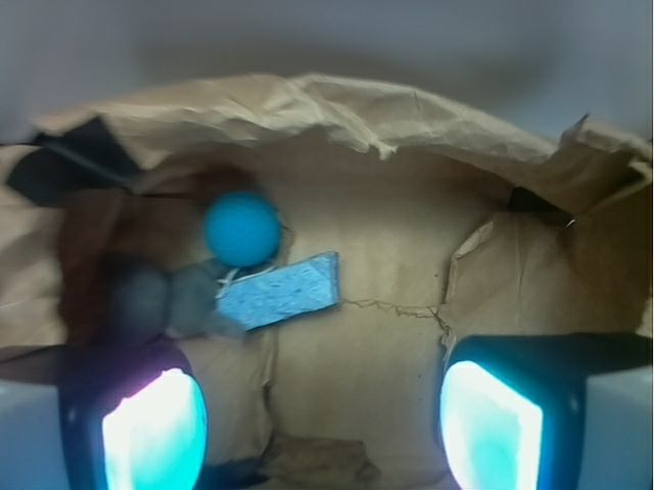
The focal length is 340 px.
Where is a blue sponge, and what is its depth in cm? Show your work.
Position in the image: (262, 300)
Opposite edges: (274, 270), (289, 317)
Size in the image = √((289 - 274)² + (317 - 270)²) = 49 px
True size ≈ 2.6 cm
Distance from the camera = focal length · true size / size in the image = 340 · 2.6 / 49 = 18.0 cm
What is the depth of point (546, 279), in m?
0.200
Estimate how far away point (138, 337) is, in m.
0.164
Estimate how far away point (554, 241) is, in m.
0.197
